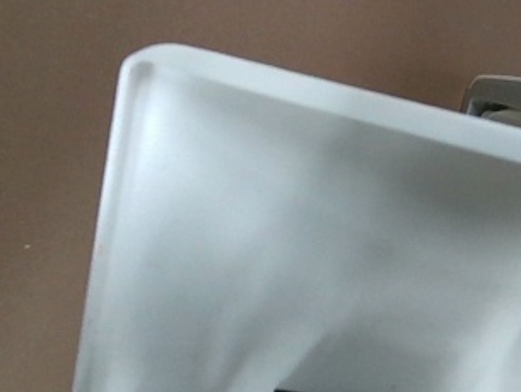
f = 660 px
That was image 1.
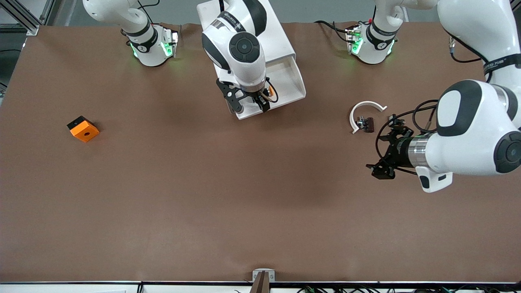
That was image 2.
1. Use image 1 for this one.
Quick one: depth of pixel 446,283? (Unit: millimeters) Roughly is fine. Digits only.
145
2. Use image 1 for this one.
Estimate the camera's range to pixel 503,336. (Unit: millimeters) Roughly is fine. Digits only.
149
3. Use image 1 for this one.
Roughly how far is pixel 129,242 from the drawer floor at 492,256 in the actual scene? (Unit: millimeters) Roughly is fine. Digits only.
79
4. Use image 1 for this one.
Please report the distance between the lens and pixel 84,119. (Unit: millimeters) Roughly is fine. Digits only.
357
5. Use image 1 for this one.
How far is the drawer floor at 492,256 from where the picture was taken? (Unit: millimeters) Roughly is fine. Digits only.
144
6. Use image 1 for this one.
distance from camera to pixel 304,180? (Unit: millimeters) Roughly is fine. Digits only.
138
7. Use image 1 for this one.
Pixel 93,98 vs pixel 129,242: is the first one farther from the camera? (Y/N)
Y
